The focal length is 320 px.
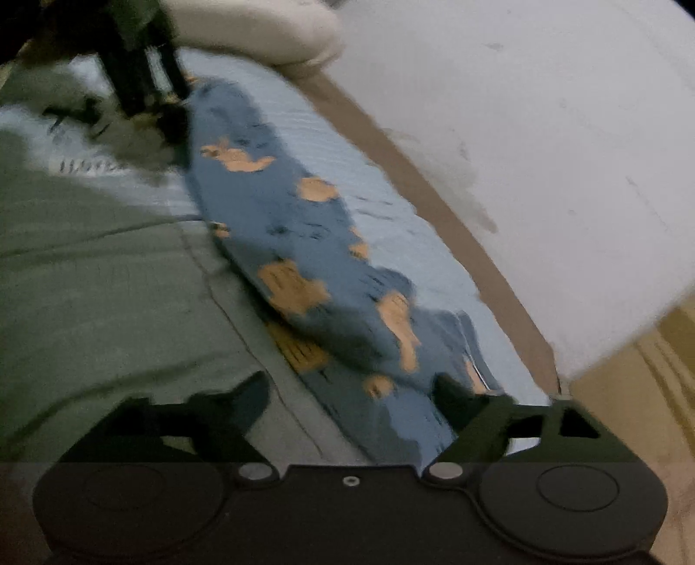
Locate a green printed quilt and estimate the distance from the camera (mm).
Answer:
(108, 283), 130 mm

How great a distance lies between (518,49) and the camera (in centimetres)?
95.7

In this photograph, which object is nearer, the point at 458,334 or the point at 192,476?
the point at 192,476

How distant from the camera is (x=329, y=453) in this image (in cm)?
17.0

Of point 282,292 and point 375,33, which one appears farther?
point 375,33

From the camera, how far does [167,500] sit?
41mm

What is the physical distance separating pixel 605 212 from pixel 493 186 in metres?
0.503

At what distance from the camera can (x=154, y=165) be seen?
19.7 cm

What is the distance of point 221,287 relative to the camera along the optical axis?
186mm

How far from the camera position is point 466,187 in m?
1.260

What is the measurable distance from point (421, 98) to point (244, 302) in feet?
4.725

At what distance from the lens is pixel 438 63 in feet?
3.778

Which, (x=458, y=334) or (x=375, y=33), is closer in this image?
(x=458, y=334)

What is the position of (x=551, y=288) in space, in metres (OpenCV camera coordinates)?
(0.828, -0.046, 1.168)

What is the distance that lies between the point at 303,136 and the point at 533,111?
1.118m

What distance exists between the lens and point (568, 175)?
1.028 m

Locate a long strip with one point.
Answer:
(278, 226)

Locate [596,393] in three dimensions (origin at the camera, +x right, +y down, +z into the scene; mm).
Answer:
(914, 351, 928)

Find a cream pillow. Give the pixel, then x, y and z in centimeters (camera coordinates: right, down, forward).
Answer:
(252, 31), at (-21.5, -57.6, 49.4)

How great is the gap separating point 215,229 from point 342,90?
156.6cm
